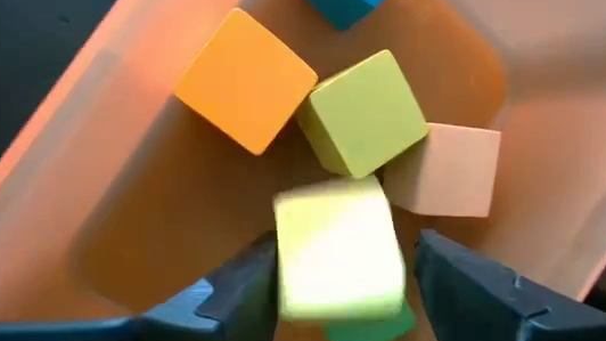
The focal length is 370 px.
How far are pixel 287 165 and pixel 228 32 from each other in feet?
0.181

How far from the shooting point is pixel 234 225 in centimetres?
13.8

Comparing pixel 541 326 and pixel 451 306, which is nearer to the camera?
pixel 541 326

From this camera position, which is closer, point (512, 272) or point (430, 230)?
point (512, 272)

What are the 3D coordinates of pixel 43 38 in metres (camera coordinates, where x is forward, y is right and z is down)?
(0.129, -0.087, -0.044)

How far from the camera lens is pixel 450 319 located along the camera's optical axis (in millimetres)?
81

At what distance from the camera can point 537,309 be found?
0.192 feet

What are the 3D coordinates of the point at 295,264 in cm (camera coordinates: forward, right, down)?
(10.2, -0.2, 2.6)

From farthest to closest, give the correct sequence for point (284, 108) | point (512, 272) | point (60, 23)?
point (60, 23) → point (284, 108) → point (512, 272)

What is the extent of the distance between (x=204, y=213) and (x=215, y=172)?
15 millimetres

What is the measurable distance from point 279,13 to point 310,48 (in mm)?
16

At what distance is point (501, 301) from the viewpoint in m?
0.062

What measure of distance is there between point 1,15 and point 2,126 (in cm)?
3.6

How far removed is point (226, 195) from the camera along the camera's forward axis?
0.136m

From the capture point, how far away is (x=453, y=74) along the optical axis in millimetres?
152

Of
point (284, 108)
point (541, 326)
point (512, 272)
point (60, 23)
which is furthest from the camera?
point (60, 23)

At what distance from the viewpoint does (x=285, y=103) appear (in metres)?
0.102

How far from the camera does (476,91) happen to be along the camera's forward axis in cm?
15.5

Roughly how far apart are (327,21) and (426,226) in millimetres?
88

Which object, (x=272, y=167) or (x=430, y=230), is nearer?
(x=430, y=230)

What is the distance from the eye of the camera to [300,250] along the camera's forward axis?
104 millimetres

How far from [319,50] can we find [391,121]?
0.044 metres

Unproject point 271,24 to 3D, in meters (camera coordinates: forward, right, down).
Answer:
(0.133, -0.011, -0.052)
